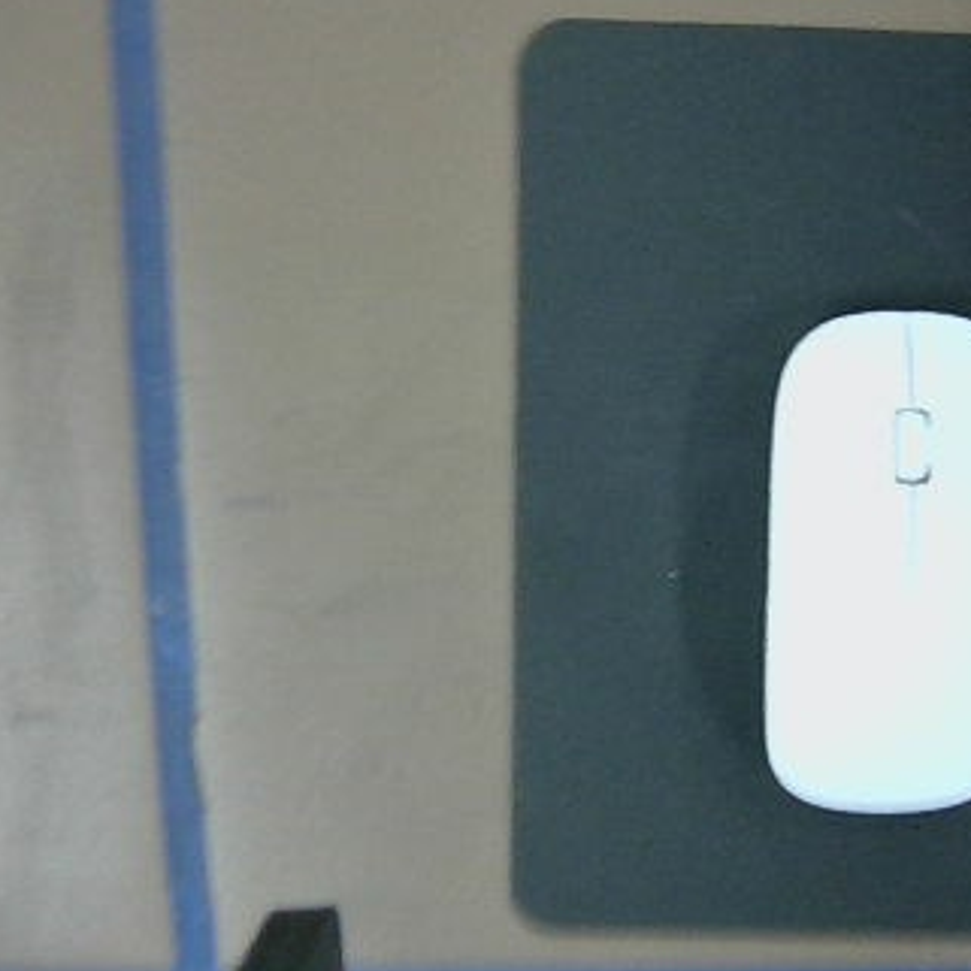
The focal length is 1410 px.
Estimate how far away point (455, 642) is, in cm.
31.8
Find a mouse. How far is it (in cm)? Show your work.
Position in the image: (905, 458)
Endpoints: (905, 313), (905, 812)
Apparent span = 812 − 313 = 499 px
Physical span ≈ 11.0 cm
Distance from the camera = focal length × physical span ÷ apparent span = 1410 × 11.0 ÷ 499 = 31.1 cm
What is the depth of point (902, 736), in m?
0.303
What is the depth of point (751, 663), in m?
0.320
